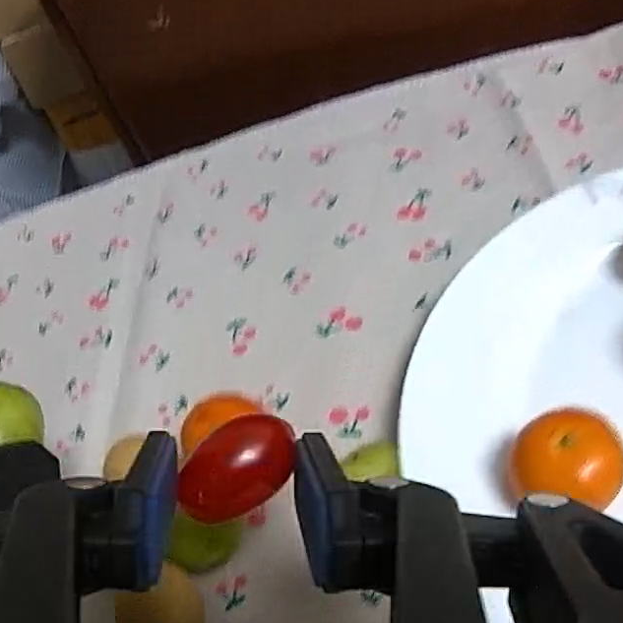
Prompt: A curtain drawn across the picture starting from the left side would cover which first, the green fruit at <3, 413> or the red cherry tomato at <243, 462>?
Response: the green fruit

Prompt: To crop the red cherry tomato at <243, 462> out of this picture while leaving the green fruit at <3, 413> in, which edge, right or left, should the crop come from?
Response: right

